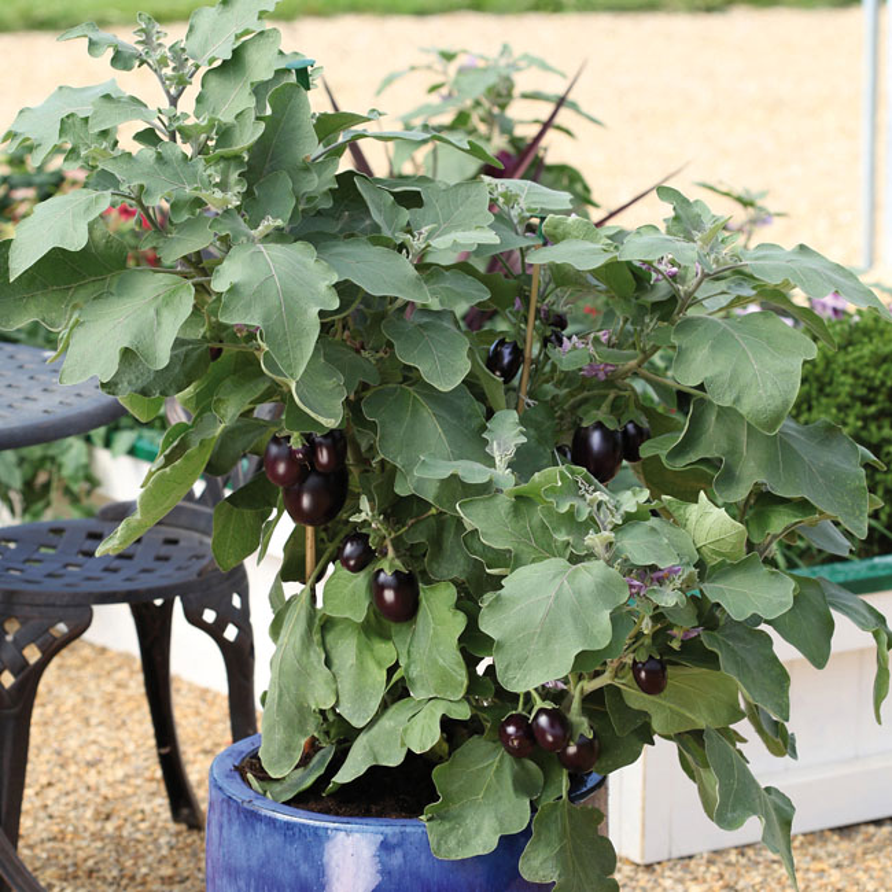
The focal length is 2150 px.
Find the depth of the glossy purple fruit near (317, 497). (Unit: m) Approximately 1.95 meters.
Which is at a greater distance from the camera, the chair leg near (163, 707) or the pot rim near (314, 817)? The chair leg.
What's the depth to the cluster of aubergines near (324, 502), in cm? Approximately 196 centimeters.
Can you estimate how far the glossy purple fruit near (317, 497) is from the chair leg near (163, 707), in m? Approximately 1.11 meters.
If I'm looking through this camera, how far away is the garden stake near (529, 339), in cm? Approximately 204 centimeters.
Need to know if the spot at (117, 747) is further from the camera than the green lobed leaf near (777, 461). Yes.
